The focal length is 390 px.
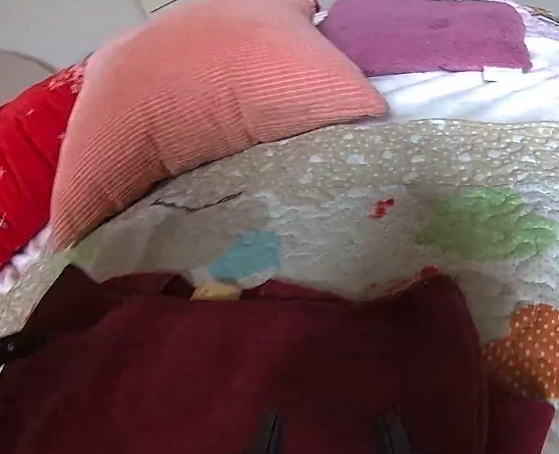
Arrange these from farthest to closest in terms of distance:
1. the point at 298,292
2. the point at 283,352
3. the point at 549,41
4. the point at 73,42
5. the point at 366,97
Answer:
the point at 73,42 > the point at 549,41 > the point at 366,97 > the point at 298,292 > the point at 283,352

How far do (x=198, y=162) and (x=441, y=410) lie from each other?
36.8 cm

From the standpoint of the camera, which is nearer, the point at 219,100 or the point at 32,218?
the point at 219,100

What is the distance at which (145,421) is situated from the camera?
0.606 feet

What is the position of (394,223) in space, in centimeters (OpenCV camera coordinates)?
(8.0, -0.4, 27.0)

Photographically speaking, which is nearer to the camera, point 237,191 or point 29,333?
point 29,333

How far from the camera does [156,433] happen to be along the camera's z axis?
6.96 inches

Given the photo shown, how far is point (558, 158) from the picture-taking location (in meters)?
0.26

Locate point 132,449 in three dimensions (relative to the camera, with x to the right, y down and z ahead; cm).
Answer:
(-8.2, 11.2, 17.5)

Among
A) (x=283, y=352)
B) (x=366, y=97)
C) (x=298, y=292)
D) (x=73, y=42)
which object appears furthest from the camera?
(x=73, y=42)

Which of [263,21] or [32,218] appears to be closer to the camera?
[263,21]

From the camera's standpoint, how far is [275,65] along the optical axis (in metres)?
0.37

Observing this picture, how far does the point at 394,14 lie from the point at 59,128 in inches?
22.92

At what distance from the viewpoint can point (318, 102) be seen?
378 mm

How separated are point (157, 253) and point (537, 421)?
12.66 inches

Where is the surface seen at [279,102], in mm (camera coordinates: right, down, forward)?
(-2, -126, 380)

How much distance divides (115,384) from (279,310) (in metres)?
0.11

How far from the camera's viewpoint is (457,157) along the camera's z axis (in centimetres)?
30.7

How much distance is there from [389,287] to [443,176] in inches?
4.72

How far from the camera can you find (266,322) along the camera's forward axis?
206 mm

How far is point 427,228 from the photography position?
252mm

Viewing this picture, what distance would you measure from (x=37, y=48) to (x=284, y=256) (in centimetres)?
184.9

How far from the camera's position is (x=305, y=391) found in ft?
0.54
